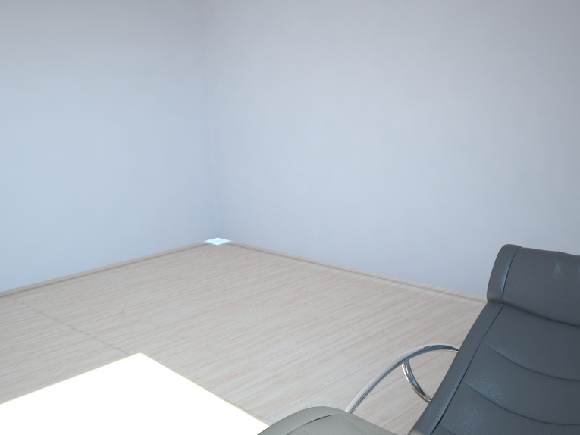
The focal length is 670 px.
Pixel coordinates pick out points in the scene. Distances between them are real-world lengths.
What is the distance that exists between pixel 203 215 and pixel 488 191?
3.19m

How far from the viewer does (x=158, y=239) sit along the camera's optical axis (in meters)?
6.68

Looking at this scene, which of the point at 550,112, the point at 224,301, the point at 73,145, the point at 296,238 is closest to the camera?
the point at 550,112

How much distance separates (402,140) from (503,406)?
10.1 feet

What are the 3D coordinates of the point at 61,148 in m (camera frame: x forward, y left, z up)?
(5.82, 1.99, 0.60)

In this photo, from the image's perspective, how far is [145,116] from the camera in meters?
6.39

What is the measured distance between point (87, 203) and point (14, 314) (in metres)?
1.29

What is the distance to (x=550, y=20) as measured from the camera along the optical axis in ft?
14.4

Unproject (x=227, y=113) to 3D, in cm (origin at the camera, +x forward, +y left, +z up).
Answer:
(678, 64, 106)

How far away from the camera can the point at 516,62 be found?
4.60m

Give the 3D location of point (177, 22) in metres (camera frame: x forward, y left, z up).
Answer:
(6.52, 1.11, 1.91)

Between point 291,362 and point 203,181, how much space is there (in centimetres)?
325

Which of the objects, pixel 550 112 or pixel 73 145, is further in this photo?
pixel 73 145

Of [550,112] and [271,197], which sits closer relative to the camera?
[550,112]

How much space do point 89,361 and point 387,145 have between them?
2822 millimetres

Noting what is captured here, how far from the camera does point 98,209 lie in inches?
242

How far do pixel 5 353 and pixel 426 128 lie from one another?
341cm

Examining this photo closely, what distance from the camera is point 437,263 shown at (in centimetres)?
534

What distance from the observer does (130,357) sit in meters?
4.31

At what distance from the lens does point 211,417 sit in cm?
353

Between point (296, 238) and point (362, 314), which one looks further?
point (296, 238)

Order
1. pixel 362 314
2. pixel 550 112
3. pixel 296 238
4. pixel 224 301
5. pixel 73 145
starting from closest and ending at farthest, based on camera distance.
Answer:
pixel 550 112 → pixel 362 314 → pixel 224 301 → pixel 73 145 → pixel 296 238

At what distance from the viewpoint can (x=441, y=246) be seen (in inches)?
208
